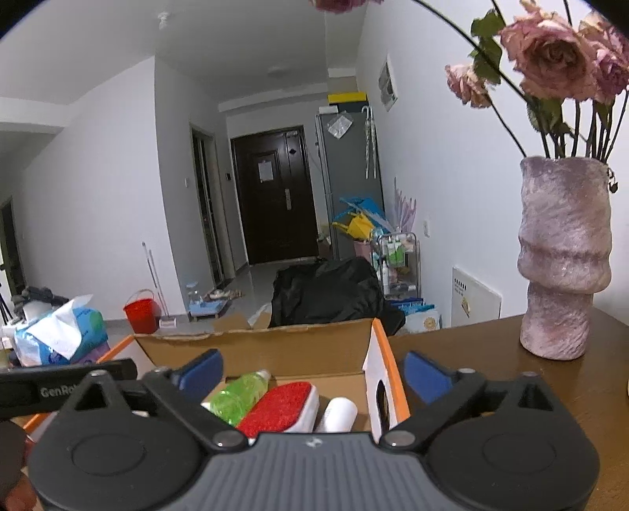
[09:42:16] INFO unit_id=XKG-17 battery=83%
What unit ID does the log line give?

XKG-17

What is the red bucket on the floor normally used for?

It is normally used for holding or carrying water, often for cleaning.

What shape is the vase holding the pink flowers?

It is roughly cylindrical, with wavy bulges and a narrower part near the base.

distance camera the white cylinder seen at x=338, y=413
Answer in cm.

23.1

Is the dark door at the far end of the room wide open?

No, it's closed.

